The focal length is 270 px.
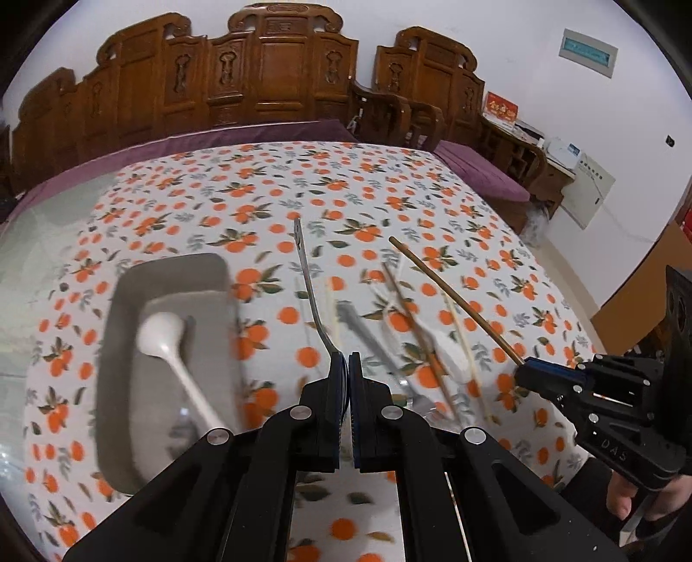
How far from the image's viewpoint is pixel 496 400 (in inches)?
9.29

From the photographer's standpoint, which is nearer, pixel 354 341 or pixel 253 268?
pixel 354 341

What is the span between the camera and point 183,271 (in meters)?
0.233

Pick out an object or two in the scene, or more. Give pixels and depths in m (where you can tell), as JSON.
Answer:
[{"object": "carved wooden bench", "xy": [259, 74], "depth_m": 0.832}, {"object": "bare glass strip", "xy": [47, 225]}, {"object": "grey tray", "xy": [125, 359], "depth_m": 0.181}, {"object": "metal utensil", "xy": [308, 277], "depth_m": 0.293}, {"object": "white spoon", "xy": [173, 350], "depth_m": 0.197}]

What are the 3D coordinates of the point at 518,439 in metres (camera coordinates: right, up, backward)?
(0.185, -0.154, -0.208)

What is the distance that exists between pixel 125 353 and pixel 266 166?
1.378ft

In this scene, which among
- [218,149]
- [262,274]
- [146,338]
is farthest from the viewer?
[218,149]

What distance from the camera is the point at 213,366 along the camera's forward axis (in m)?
0.214

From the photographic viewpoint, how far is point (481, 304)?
32.1cm

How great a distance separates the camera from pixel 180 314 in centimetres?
23.8

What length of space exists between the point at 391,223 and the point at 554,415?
362 mm

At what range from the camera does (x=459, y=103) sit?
1.131 metres

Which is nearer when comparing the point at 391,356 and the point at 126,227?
the point at 391,356

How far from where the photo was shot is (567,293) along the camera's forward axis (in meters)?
1.222

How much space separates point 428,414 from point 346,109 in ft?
4.255

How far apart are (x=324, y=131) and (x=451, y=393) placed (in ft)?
3.544

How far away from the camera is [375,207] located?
0.418m

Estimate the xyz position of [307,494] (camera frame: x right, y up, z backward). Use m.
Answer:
(-0.030, -0.156, -0.162)
